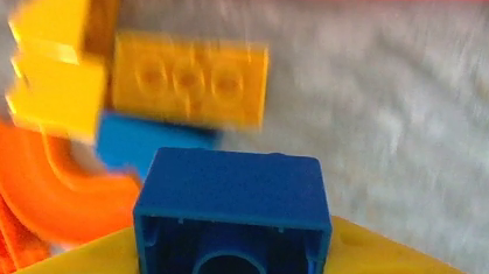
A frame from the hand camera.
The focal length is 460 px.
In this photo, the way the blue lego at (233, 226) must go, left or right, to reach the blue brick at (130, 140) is left.
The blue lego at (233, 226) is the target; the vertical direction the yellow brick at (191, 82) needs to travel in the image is down.
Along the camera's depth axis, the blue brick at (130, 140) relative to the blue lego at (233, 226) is farther.
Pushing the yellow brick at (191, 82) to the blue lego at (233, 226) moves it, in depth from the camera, closer
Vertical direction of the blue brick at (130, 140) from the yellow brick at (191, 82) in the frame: down
